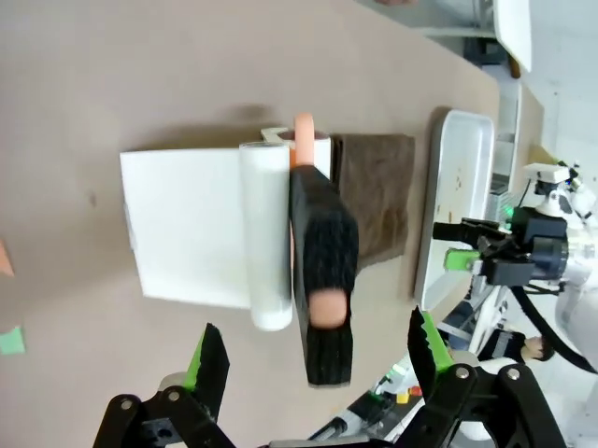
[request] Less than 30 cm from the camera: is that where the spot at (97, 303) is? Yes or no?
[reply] Yes.
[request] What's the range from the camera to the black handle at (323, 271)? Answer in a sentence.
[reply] The distance between the lens and the black handle at (323, 271) is 12.1 cm.
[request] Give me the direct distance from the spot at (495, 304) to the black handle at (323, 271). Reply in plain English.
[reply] Straight-line distance, the spot at (495, 304) to the black handle at (323, 271): 243.2 cm.
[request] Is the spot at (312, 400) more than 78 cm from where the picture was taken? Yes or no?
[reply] No.
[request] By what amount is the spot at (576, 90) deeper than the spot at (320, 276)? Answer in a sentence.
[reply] The depth of the spot at (576, 90) exceeds that of the spot at (320, 276) by 216.9 cm.
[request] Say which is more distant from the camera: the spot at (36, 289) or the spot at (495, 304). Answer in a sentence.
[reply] In terms of distance to the camera, between the spot at (36, 289) and the spot at (495, 304) the larger belongs to the spot at (495, 304).
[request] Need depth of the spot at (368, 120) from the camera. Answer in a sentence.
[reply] From where the picture was taken, the spot at (368, 120) is about 35.7 cm away.
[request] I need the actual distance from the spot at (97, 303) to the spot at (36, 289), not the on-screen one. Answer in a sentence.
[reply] The Euclidean distance from the spot at (97, 303) to the spot at (36, 289) measures 4.6 cm.
